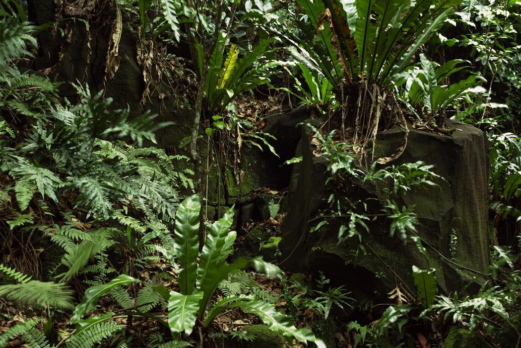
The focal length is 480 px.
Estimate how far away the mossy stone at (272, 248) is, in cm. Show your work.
Endpoints: (271, 236), (271, 260)
True size ≈ 23.7 cm
Apparent size = 260 − 236 = 24 px
Depth = focal length × true size / apparent size = 480 × 23.7 / 24 = 474.0 cm
